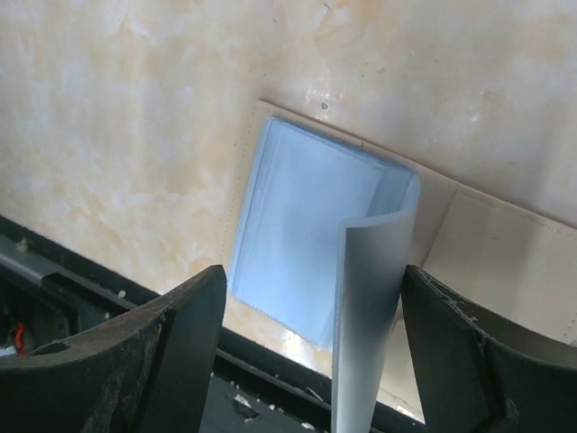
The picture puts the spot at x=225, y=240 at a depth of 21.8 centimeters.
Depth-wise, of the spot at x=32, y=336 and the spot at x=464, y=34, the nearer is the spot at x=464, y=34.
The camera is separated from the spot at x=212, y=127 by 20.4 centimeters.
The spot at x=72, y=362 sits 6.4 centimeters from the camera.
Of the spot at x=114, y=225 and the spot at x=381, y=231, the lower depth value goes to the spot at x=381, y=231.
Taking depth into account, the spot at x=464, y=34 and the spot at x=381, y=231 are 7.8 centimeters apart.
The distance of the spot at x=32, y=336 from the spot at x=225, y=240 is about 24.9 centimeters.
